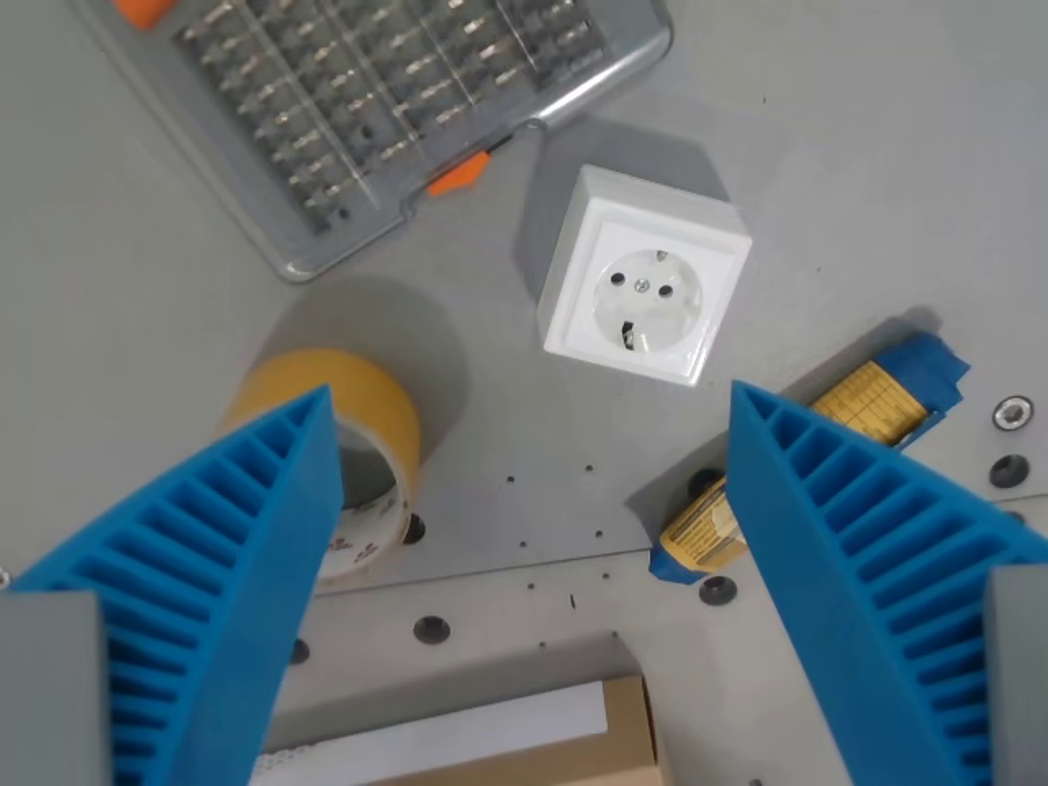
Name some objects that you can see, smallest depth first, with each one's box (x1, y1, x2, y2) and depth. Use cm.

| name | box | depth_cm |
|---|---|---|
| screwdriver bit case | [75, 0, 671, 282] | 36.1 |
| white power socket | [539, 165, 752, 386] | 37.1 |
| yellow tape roll | [219, 349, 421, 591] | 39.3 |

